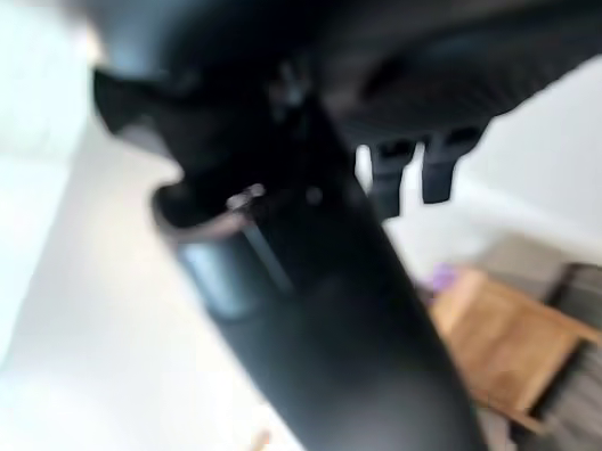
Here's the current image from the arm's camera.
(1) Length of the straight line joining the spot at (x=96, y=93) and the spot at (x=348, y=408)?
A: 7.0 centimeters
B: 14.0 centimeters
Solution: A: 7.0 centimeters
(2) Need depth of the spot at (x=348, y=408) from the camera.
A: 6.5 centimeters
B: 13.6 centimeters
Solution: A: 6.5 centimeters
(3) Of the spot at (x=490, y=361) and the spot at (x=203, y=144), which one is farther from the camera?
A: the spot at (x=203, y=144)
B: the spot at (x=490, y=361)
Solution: B: the spot at (x=490, y=361)
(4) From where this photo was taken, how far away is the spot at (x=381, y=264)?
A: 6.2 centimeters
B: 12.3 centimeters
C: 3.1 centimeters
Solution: A: 6.2 centimeters
